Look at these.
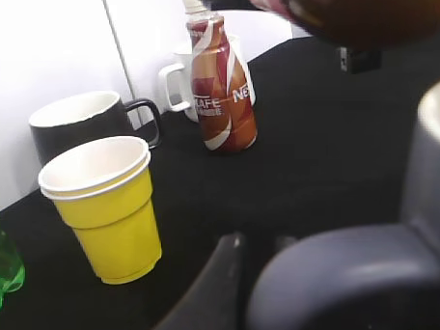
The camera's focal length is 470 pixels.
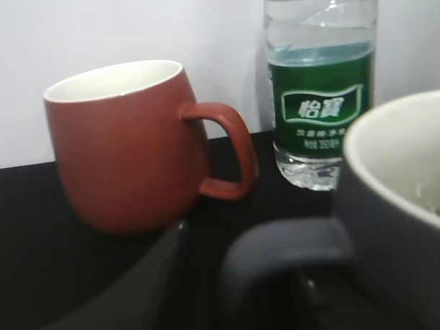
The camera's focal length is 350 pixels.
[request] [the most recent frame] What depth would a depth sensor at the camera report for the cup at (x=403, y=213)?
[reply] I'd estimate 0.069 m.
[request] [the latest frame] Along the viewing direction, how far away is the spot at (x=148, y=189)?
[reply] 0.188 m or so.
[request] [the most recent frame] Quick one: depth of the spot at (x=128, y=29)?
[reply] Around 0.269 m.
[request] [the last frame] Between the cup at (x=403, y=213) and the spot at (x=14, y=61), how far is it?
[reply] Roughly 0.301 m in a straight line.
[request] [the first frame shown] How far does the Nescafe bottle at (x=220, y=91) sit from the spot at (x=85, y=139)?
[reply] About 0.132 m apart.
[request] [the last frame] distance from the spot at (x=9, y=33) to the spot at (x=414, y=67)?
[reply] Looks like 0.311 m.
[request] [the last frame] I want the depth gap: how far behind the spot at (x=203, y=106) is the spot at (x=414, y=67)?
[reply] The spot at (x=414, y=67) is 0.087 m farther back.
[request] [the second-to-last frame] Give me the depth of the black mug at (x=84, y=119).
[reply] Somewhere near 0.410 m.
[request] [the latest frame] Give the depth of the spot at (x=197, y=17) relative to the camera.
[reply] Close to 0.265 m.
